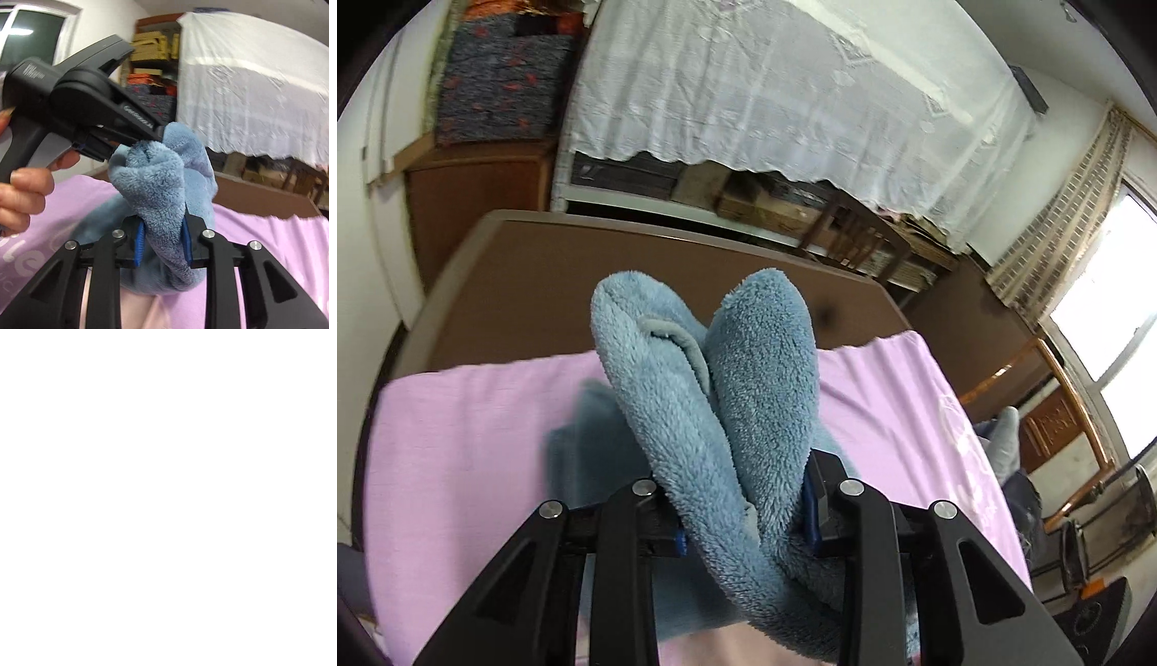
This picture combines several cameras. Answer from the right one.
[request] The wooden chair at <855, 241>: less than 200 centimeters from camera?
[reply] yes
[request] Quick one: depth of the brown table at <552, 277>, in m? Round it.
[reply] 0.33
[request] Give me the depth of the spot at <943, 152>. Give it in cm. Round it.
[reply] 95
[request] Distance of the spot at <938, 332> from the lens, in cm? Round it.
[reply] 152
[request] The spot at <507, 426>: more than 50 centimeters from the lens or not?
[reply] no
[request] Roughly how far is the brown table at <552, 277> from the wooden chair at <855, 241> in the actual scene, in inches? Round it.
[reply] 37
